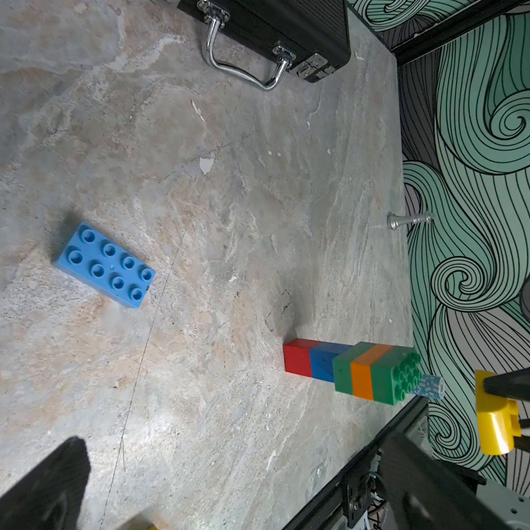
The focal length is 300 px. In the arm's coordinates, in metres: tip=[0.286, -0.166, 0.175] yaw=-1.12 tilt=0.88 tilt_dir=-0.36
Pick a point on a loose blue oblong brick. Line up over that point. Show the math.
Loose blue oblong brick: pixel (104, 265)
Going straight down, the gripper lands at: (83, 365)
Gap right in the picture ~ 0.005 m
Gap up in the picture ~ 0.068 m
Picture right, in the arm's axes = (cos(yaw), sin(yaw)) = (cos(-1.12), sin(-1.12)) = (0.436, -0.900)
Picture up, in the arm's axes = (-sin(yaw), cos(yaw)) = (0.900, 0.436)
Move = gap right * picture right + gap up * picture up = 0.005 * (0.436, -0.900) + 0.068 * (0.900, 0.436) = (0.063, 0.025) m
Goal = tip + move = (0.286, -0.166) + (0.063, 0.025) = (0.349, -0.141) m
Distance to move = sqrt(0.063**2 + 0.025**2) = 0.068 m
Lined up already (within 0.02 m)? 0.068 >= 0.02, so no
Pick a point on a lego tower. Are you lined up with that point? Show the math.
Lego tower: pixel (345, 367)
Going straight down, the gripper lands at: (83, 365)
Gap right in the picture ~ 0.218 m
Gap up in the picture ~ -0.017 m
Picture right, in the arm's axes = (cos(yaw), sin(yaw)) = (cos(-1.12), sin(-1.12)) = (0.436, -0.900)
Picture up, in the arm's axes = (-sin(yaw), cos(yaw)) = (0.900, 0.436)
Move = gap right * picture right + gap up * picture up = 0.218 * (0.436, -0.900) + (-0.017) * (0.900, 0.436) = (0.080, -0.204) m
Goal = tip + move = (0.286, -0.166) + (0.080, -0.204) = (0.366, -0.370) m
Distance to move = sqrt(0.080**2 + (-0.204)**2) = 0.219 m
Lined up (within 0.02 m)? 0.219 >= 0.02, so no
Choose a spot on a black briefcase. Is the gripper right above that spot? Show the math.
Black briefcase: pixel (275, 27)
Going straight down, the gripper lands at: (83, 365)
Gap right in the picture ~ 0.159 m
Gap up in the picture ~ 0.312 m
Picture right, in the arm's axes = (cos(yaw), sin(yaw)) = (cos(-1.12), sin(-1.12)) = (0.436, -0.900)
Picture up, in the arm's axes = (-sin(yaw), cos(yaw)) = (0.900, 0.436)
Move = gap right * picture right + gap up * picture up = 0.159 * (0.436, -0.900) + 0.312 * (0.900, 0.436) = (0.350, -0.007) m
Goal = tip + move = (0.286, -0.166) + (0.350, -0.007) = (0.636, -0.173) m
Distance to move = sqrt(0.350**2 + (-0.007)**2) = 0.350 m
Lined up (within 0.02 m)? 0.350 >= 0.02, so no
